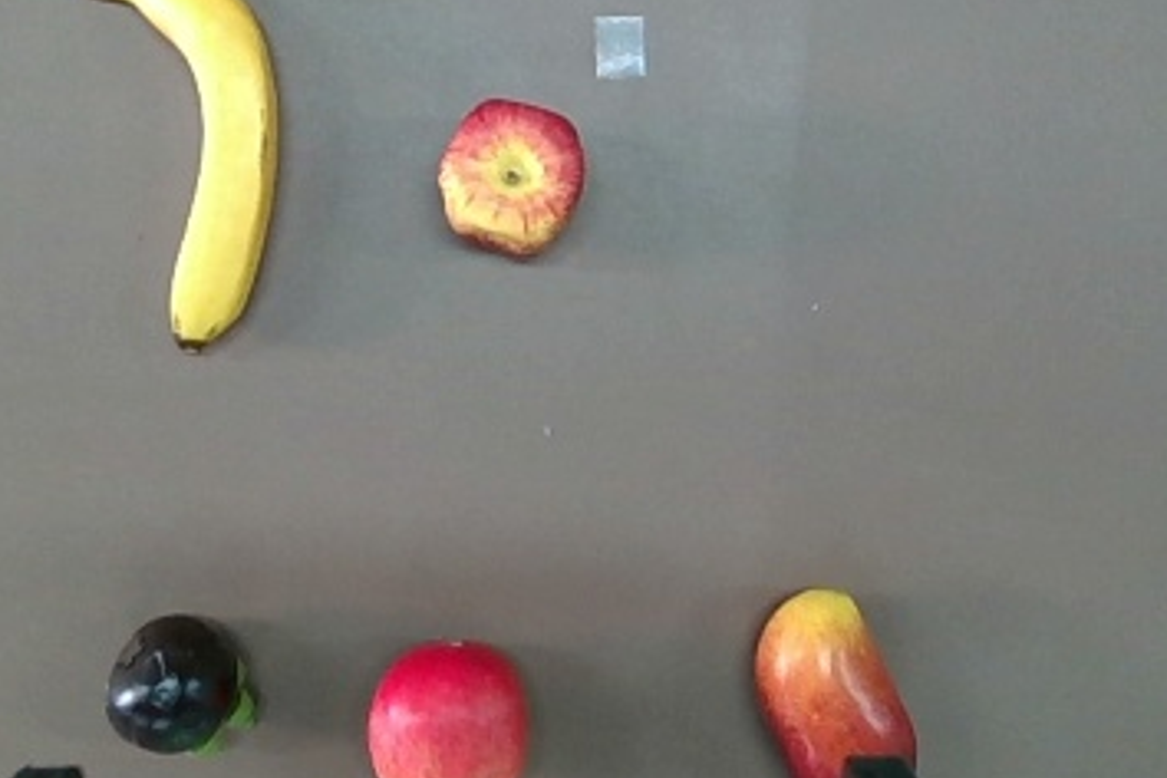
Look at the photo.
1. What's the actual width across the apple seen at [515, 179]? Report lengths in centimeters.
6.4cm
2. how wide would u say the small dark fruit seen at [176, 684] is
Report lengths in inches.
2.6in
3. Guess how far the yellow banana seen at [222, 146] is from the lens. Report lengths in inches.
23.2in
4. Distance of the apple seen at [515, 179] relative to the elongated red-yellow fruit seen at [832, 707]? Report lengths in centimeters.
28.4cm
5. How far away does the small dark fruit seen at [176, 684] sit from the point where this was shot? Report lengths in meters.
0.579m
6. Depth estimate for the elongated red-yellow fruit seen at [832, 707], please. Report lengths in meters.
0.591m
